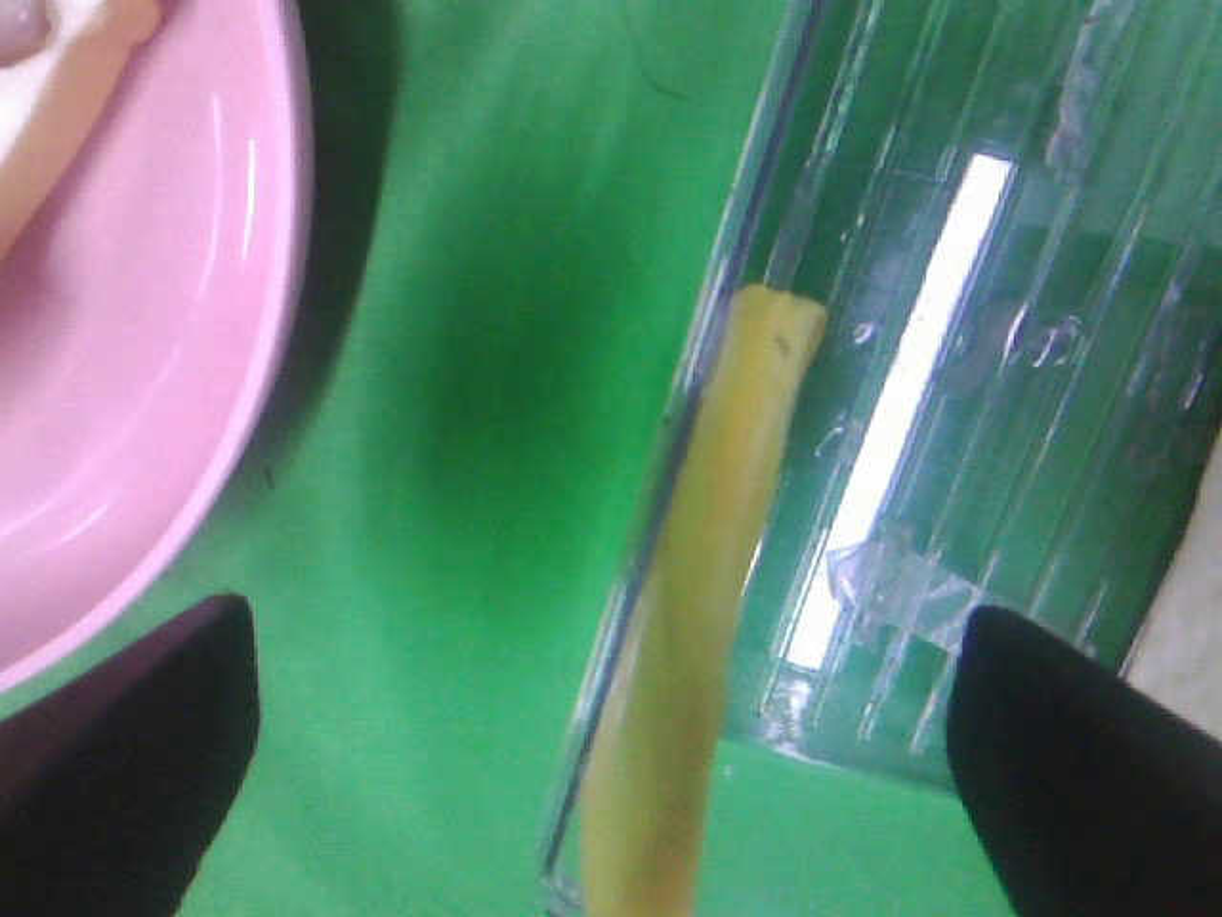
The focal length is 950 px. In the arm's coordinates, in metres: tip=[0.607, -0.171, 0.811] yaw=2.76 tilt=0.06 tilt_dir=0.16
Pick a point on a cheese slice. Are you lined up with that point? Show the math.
Cheese slice: pixel (58, 90)
Going straight down, the gripper lands at: (612, 672)
Offset right in the image ≈ -0.085 m
Offset up in the image ≈ 0.065 m
Image right, in the arm's axes = (cos(yaw), sin(yaw)) = (cos(2.76), sin(2.76)) = (-0.928, 0.372)
Image up, in the arm's axes = (-sin(yaw), cos(yaw)) = (-0.372, -0.928)
Move = offset right · image right + offset up · image up = -0.085 · (-0.928, 0.372) + 0.065 · (-0.372, -0.928) = (0.055, -0.092) m
New position = tip + move = (0.607, -0.171) + (0.055, -0.092) = (0.662, -0.263) m
Distance to move = √(0.055² + (-0.092)²) = 0.107 m
Lined up (within 0.02 m)? 0.107 ≥ 0.02, so no
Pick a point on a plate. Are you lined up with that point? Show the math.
Plate: pixel (149, 281)
Going straight down, the gripper lands at: (612, 672)
Offset right in the image ≈ -0.083 m
Offset up in the image ≈ 0.032 m
Image right, in the arm's axes = (cos(yaw), sin(yaw)) = (cos(2.76), sin(2.76)) = (-0.928, 0.372)
Image up, in the arm's axes = (-sin(yaw), cos(yaw)) = (-0.372, -0.928)
Move = offset right · image right + offset up · image up = -0.083 · (-0.928, 0.372) + 0.032 · (-0.372, -0.928) = (0.065, -0.061) m
New position = tip + move = (0.607, -0.171) + (0.065, -0.061) = (0.672, -0.232) m
Distance to move = √(0.065² + (-0.061)²) = 0.089 m
Lined up (within 0.02 m)? 0.089 ≥ 0.02, so no
